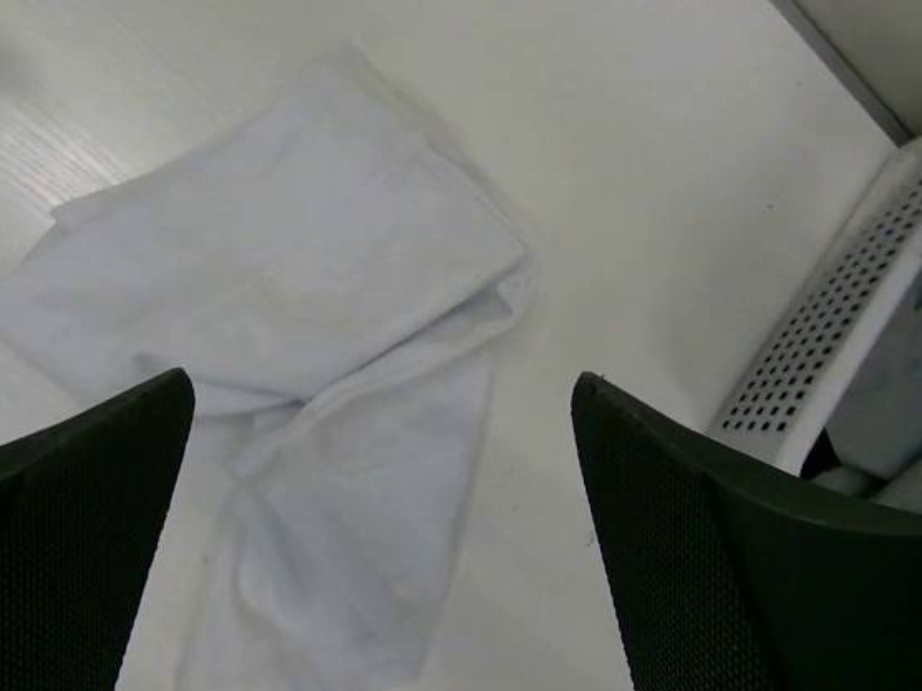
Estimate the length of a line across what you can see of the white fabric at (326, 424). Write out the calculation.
Real size ≈ 29.9 cm
Edges: (184, 158), (434, 626)
Apparent size = √((434 − 184)² + (626 − 158)²) = 531 px
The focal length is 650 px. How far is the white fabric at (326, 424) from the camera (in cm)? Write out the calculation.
Distance = focal length × real size ÷ apparent size = 650 × 29.9 ÷ 531 = 36.6 cm
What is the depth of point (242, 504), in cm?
34.9
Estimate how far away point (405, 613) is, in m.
0.374
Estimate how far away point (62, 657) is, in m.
0.093
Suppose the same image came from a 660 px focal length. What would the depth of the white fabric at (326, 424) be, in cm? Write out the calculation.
Distance = focal length × real size ÷ apparent size = 660 × 29.9 ÷ 531 = 37.2 cm
